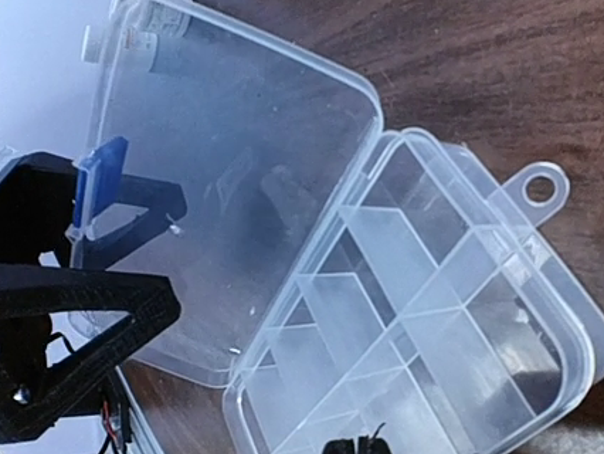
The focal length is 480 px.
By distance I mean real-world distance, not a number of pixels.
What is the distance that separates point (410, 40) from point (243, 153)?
0.05 meters

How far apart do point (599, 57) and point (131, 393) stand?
446 mm

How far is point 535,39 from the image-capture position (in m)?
0.08

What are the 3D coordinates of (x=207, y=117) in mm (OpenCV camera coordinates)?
(-23, -26, 114)

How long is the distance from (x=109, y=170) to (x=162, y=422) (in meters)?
0.25

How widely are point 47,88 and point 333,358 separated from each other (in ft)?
2.14

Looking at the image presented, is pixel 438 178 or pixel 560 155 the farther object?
pixel 438 178

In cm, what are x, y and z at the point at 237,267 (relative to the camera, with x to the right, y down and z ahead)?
(-1.9, 1.2, 14.4)

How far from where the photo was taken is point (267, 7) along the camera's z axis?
7.40 inches

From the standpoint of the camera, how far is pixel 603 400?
0.07 meters

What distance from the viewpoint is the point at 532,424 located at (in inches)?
3.21

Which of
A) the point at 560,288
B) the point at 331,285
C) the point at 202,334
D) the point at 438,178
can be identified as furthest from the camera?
the point at 202,334

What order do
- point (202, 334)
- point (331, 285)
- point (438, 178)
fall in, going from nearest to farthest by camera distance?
point (438, 178), point (331, 285), point (202, 334)

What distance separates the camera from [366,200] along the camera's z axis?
0.12 metres

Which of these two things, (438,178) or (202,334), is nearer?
(438,178)

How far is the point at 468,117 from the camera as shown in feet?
0.33

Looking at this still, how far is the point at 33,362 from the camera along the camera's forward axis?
14.5 cm

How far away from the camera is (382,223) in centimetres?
11.3

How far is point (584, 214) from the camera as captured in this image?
7.6 cm

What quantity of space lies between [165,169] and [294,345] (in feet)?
0.21

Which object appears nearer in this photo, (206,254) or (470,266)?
(470,266)

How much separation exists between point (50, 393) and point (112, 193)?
0.239 ft

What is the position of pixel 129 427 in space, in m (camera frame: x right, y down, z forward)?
(-0.172, 0.196, 0.426)
